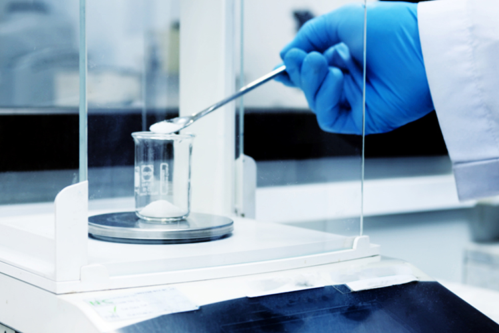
The point at column 403, row 50 or the circular metal pan at pixel column 158, row 230, which one's closer? -> the circular metal pan at pixel column 158, row 230
The label sticker at pixel column 142, row 304 or the glass beaker, which one's closer? -> the label sticker
The point at column 314, row 280 or the point at column 445, row 63, which one's closer? -> the point at column 314, row 280
What's the camera's distance to the point at column 213, row 258? -> 41.8 cm
